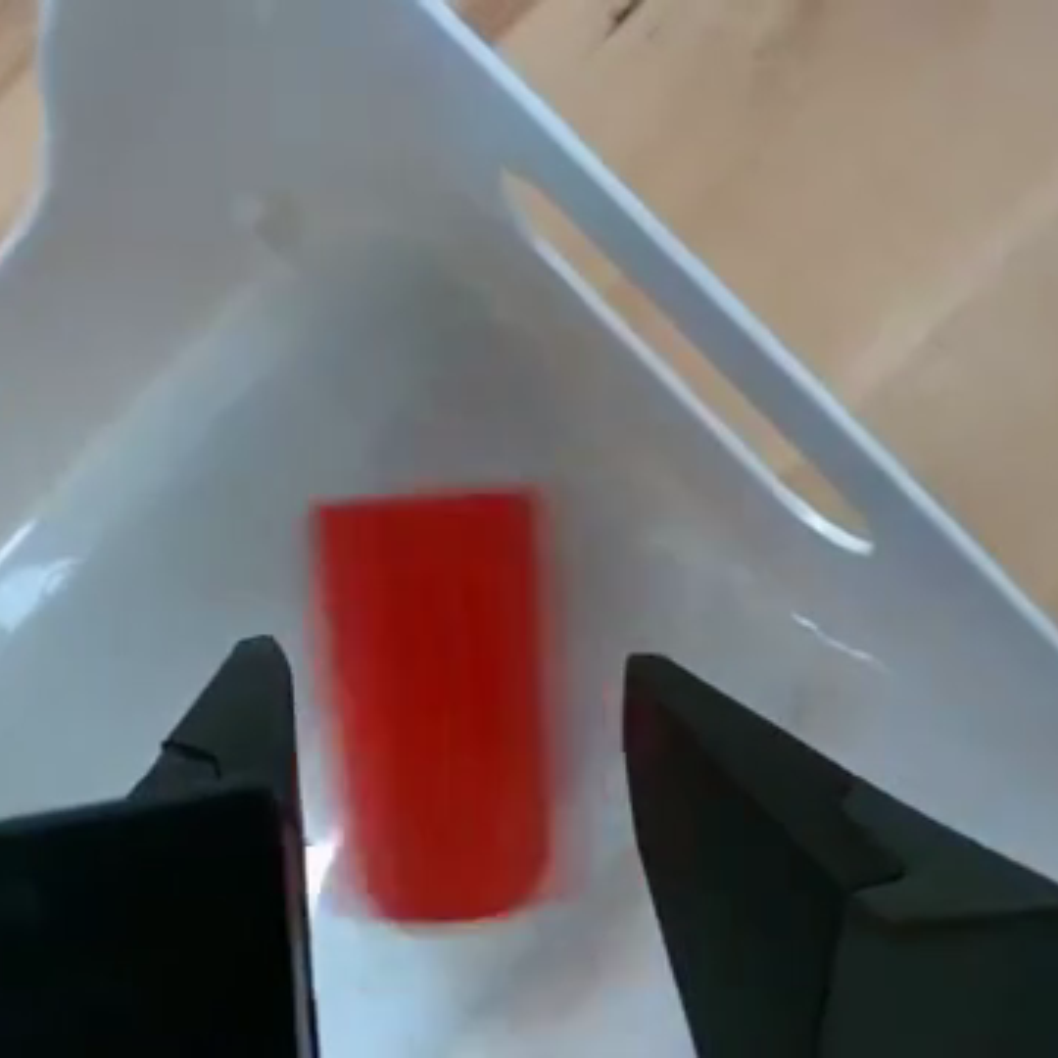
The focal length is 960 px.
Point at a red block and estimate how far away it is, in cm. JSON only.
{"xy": [436, 706], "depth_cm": 14.6}
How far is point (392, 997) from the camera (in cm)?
17.1
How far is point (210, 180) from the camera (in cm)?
16.5
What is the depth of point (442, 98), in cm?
16.2
